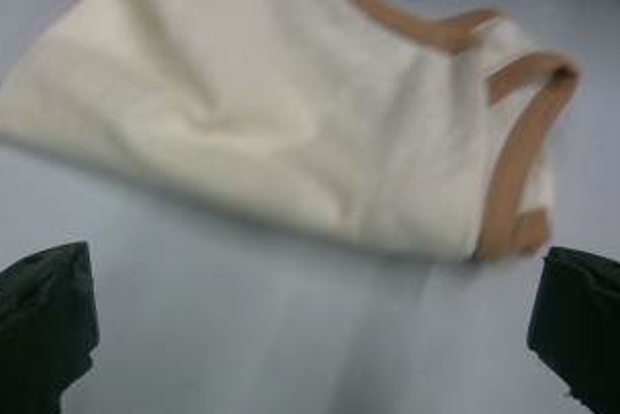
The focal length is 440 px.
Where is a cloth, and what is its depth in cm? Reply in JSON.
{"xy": [268, 131], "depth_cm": 19.6}
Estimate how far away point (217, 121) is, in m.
0.199
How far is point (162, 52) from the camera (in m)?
0.221
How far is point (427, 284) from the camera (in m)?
0.162
